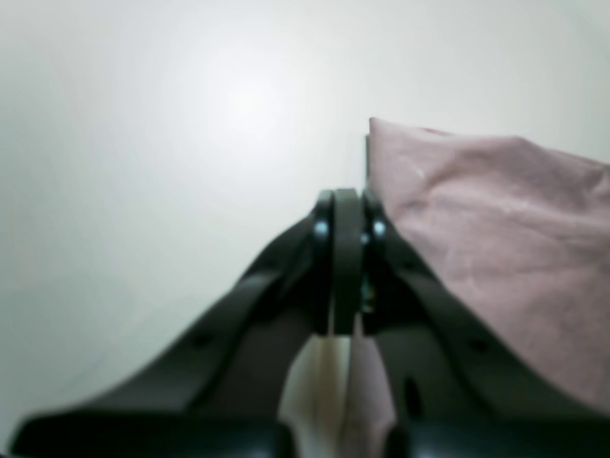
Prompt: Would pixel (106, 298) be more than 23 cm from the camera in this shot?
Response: no

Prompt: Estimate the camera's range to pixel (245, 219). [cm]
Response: 17.1 cm

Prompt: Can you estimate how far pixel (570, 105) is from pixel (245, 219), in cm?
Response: 21.6 cm

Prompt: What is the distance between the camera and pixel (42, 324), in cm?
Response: 15.8 cm

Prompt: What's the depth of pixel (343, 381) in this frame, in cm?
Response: 15.1 cm

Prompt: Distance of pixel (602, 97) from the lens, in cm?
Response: 21.1 cm

